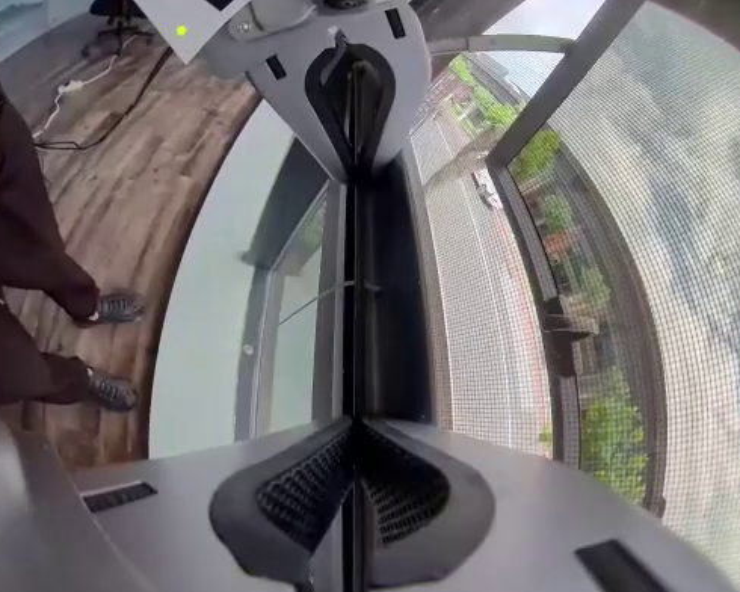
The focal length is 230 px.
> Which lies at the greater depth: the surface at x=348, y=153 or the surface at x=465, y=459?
surface at x=348, y=153
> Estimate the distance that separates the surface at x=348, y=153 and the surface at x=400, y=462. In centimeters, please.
16.9
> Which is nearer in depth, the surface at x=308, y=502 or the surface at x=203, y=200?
surface at x=308, y=502
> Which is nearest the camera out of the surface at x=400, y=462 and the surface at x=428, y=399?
surface at x=400, y=462
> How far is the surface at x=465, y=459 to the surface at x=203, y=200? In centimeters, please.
134.2
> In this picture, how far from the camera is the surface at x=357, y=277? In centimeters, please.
13.1
